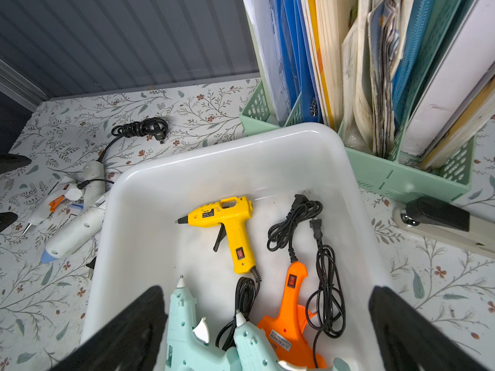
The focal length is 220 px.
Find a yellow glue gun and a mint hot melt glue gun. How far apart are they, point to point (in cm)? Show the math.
Yellow glue gun: at (228, 212), depth ≈ 34.6 cm
Mint hot melt glue gun: at (192, 354), depth ≈ 26.4 cm
Difference in the image plane ≈ 15.1 cm
Depth difference = 34.6 − 26.4 = 8.2 cm
Total distance = √(difference in the image plane² + depth difference²) = √(15.1² + 8.2²) = 17.2 cm
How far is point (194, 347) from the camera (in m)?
0.266
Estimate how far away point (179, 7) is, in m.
0.452
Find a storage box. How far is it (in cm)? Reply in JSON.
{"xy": [151, 250], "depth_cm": 31.5}
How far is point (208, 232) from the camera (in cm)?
37.2
